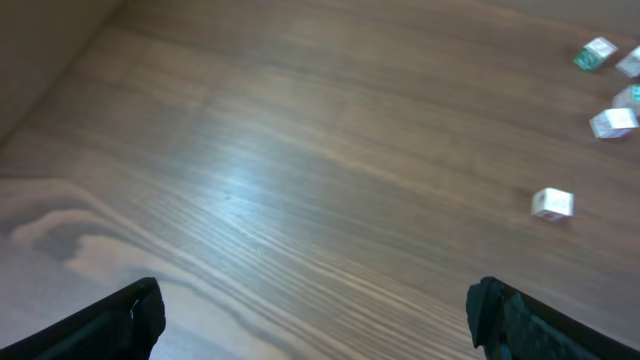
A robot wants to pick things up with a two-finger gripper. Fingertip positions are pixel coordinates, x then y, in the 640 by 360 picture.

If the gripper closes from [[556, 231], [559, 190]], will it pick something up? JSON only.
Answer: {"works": true}

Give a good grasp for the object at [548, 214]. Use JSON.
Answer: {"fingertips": [[519, 197], [574, 217]]}

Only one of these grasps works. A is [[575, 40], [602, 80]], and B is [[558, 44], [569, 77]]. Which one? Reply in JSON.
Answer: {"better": "A", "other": "misses"}

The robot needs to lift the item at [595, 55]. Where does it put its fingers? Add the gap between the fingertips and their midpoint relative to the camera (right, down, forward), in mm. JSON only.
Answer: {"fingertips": [[584, 43], [596, 76]], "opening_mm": 66, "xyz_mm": [420, -189, 499]}

